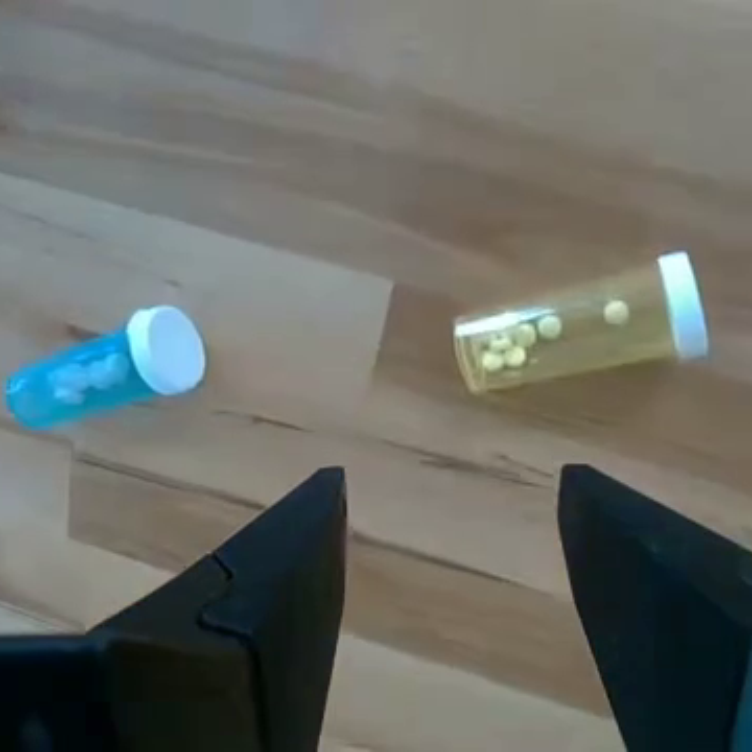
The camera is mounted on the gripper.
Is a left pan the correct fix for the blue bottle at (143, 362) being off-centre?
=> Yes
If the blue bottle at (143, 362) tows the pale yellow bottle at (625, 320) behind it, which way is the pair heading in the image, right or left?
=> Left
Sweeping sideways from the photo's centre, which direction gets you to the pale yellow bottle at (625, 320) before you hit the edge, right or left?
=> Right
